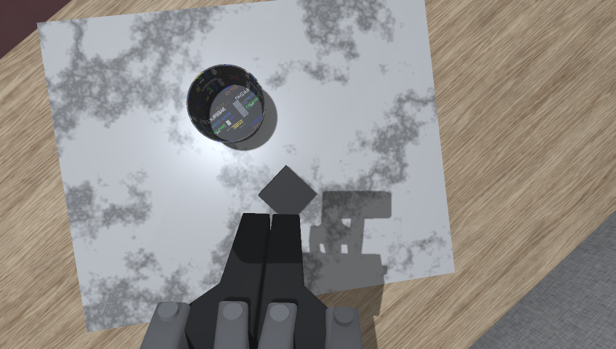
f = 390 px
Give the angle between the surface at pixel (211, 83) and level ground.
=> approx. 87 deg
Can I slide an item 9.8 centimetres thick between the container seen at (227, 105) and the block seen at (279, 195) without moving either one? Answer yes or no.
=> no
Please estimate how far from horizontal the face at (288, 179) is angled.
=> approx. 0 deg
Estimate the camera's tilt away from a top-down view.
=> approx. 6 deg
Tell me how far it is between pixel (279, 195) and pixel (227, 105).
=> approx. 14.2 centimetres
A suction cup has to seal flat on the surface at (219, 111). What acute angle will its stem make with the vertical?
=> approx. 0 deg
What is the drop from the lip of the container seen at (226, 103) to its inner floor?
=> approx. 9.1 centimetres
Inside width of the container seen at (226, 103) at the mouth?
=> approx. 8.5 centimetres
